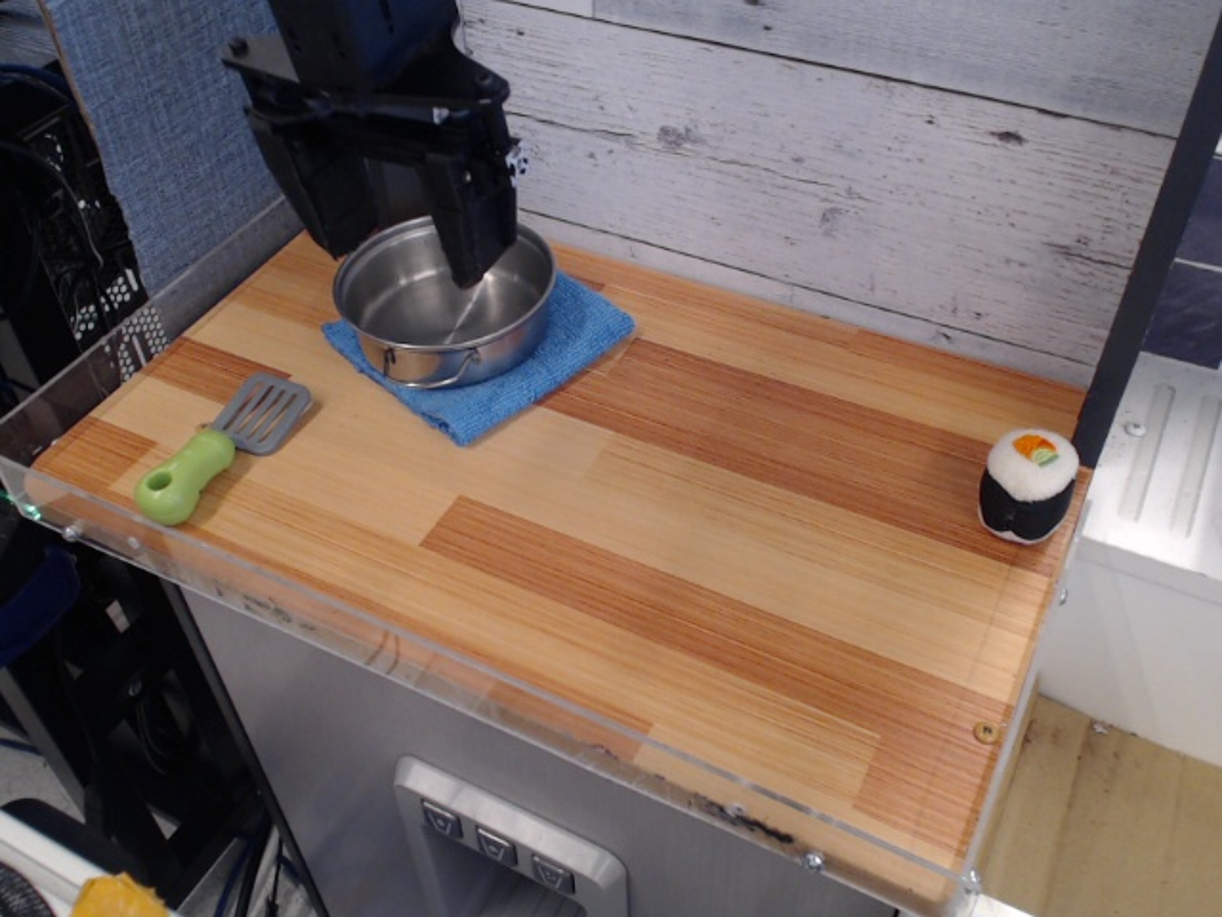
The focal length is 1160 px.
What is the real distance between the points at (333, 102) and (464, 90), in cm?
4.1
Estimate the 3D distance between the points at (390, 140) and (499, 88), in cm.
4.6
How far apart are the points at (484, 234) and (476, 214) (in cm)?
2.1
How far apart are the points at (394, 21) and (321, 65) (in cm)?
2.4
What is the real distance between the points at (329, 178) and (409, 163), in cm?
4.4
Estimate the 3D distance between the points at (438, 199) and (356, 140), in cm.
3.8
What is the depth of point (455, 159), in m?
0.322
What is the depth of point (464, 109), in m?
0.313
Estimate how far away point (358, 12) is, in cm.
31.0
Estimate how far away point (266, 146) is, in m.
0.359
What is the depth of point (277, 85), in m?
0.359
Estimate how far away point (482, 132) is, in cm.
32.2
